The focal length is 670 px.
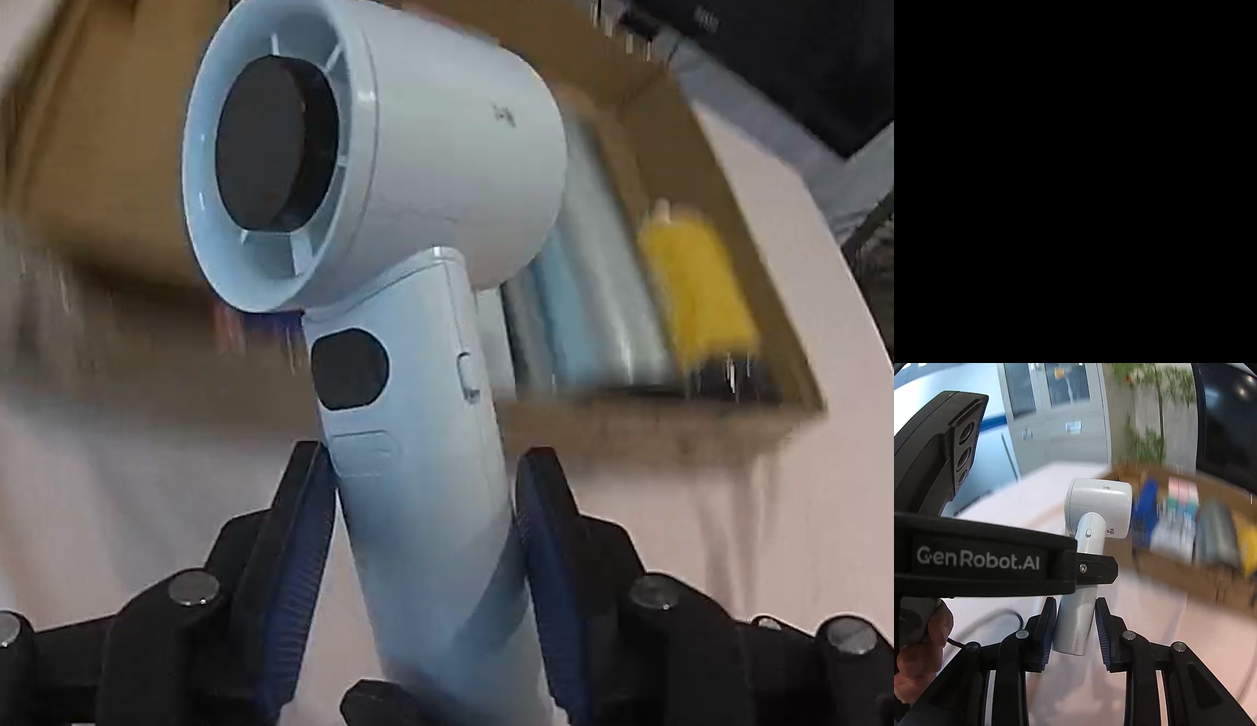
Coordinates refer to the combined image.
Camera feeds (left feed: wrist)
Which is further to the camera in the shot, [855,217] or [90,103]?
[855,217]

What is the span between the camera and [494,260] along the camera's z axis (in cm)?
11.7

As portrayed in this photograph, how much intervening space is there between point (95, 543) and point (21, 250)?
4.09 inches

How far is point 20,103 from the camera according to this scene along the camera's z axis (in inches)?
6.90

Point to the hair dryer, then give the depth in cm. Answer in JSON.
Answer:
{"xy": [377, 140], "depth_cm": 9.3}

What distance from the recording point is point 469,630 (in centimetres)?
11.1

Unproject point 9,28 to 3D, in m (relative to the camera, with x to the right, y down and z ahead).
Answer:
(-0.229, -0.167, 0.263)

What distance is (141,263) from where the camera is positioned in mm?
187

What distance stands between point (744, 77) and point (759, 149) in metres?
0.26

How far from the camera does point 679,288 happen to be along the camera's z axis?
0.34 metres

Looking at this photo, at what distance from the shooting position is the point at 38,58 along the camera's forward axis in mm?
187

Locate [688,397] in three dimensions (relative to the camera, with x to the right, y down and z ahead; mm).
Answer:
(117, 19, 313)

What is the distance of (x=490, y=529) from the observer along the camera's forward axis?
0.11 metres

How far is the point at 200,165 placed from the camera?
0.12 meters

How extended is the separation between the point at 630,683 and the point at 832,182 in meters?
1.72

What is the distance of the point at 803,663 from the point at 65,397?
238 millimetres

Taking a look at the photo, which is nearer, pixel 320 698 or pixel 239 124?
pixel 239 124

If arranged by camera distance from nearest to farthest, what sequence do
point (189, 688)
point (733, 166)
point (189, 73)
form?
1. point (189, 688)
2. point (189, 73)
3. point (733, 166)
